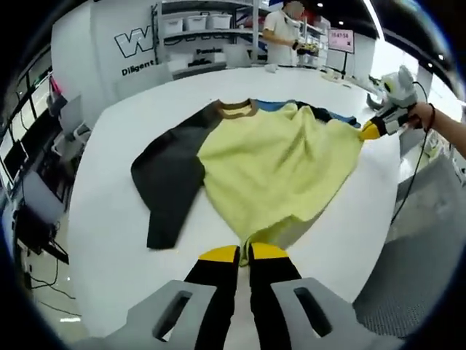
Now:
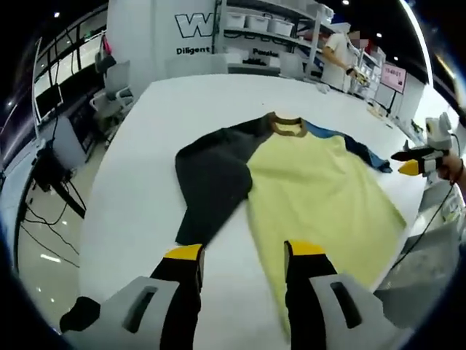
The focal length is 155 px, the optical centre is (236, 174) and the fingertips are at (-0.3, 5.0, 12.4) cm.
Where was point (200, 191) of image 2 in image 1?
[158, 194]
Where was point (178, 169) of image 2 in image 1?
[135, 180]
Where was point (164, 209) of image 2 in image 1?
[132, 221]
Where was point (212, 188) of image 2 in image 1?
[169, 187]
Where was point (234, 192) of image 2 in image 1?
[189, 184]
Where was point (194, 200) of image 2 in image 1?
[155, 203]
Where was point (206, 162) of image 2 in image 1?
[159, 165]
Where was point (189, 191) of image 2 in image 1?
[149, 197]
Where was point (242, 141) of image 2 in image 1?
[190, 136]
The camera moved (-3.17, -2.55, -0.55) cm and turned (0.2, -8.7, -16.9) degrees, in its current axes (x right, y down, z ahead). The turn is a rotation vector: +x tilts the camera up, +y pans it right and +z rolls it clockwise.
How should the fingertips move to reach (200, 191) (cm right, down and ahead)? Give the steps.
In image 1: (158, 194)
Lens distortion: too large to triangulate
Estimated depth ≈ 22.3 cm
Right of the camera ≈ -5.4 cm
Down from the camera ≈ 2.4 cm
From the fingertips = (right, down, depth) − fingertips = (-5.4, 2.4, 22.3) − (-0.3, 5.0, 12.4) = (-5.1, -2.6, 9.9) cm
Between the fingers? no
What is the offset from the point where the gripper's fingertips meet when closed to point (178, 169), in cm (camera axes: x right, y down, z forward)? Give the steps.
In image 1: (135, 180)
Lens distortion: too large to triangulate
Estimated depth ≈ 24.6 cm
Right of the camera ≈ -9.8 cm
Down from the camera ≈ -0.9 cm
From the fingertips = (right, down, depth) − fingertips = (-9.8, -0.9, 24.6) − (-0.3, 5.0, 12.4) = (-9.5, -5.9, 12.2) cm
Between the fingers? no
